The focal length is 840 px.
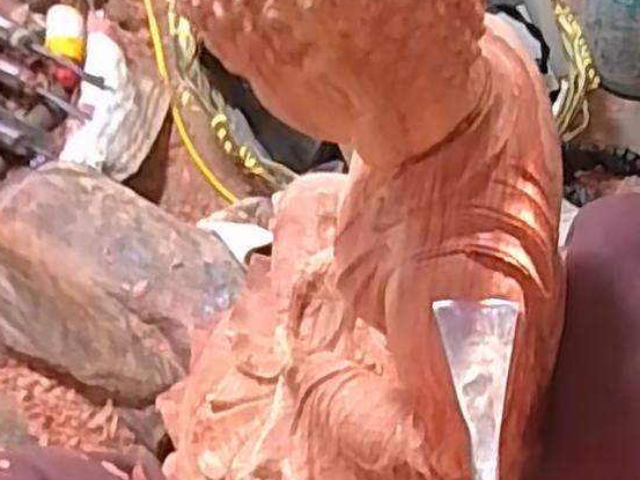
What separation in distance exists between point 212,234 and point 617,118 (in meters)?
0.331

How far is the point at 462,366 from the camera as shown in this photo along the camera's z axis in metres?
0.217

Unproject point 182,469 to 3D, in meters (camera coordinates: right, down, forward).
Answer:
(-0.063, 0.110, 0.416)

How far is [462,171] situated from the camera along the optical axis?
235 millimetres

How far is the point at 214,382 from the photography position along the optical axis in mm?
437

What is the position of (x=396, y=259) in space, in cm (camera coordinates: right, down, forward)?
(2.3, 0.6, 24.1)

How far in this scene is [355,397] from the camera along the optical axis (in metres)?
0.322

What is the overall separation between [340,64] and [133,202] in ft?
1.166

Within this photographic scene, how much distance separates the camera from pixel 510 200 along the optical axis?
234mm

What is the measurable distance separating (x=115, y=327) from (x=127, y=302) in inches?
0.62

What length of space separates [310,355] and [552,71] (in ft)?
1.188

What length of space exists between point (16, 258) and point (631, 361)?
38.0 centimetres

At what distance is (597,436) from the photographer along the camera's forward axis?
274 mm

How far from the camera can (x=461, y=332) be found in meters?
0.221

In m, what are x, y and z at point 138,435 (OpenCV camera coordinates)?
(-0.100, 0.114, 0.509)

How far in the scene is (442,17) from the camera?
0.202 meters

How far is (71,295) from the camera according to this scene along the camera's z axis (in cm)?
51.7
